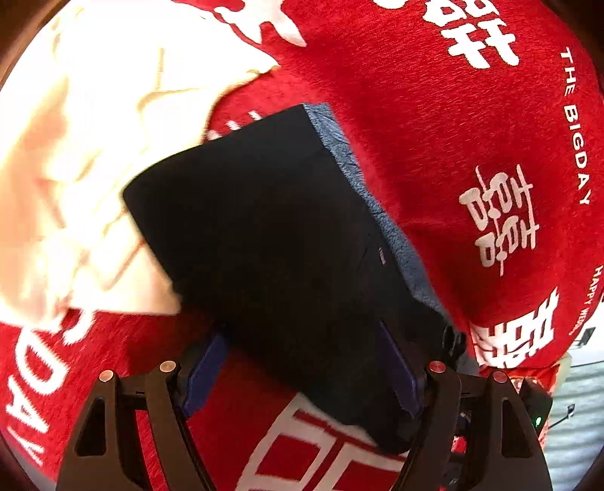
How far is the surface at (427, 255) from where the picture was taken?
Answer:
35.1 cm or so.
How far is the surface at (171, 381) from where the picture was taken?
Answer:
6.5 cm or so.
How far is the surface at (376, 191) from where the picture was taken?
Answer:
30.4 cm or so.
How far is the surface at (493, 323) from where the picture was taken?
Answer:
37.7 cm or so.
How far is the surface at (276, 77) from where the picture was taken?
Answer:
22.2 cm or so.
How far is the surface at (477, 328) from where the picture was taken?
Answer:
41.9 cm or so.
